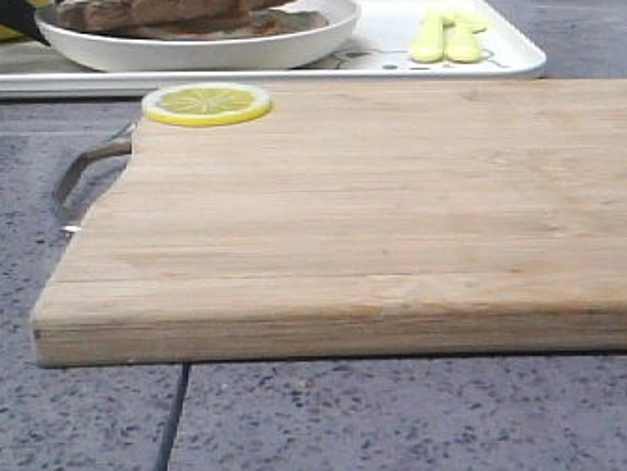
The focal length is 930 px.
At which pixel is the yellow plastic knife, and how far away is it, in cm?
(460, 49), 56.1 cm
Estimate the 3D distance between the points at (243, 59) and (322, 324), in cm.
27.4
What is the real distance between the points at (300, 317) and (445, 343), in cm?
4.1
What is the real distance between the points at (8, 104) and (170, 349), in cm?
29.2
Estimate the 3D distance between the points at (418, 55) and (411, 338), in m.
0.336
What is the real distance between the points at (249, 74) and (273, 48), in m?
0.021
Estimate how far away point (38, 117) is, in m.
0.490
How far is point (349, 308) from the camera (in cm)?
25.5
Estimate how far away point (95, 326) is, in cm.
25.0
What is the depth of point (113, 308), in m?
0.250
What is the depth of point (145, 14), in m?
0.511
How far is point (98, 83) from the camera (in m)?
0.488
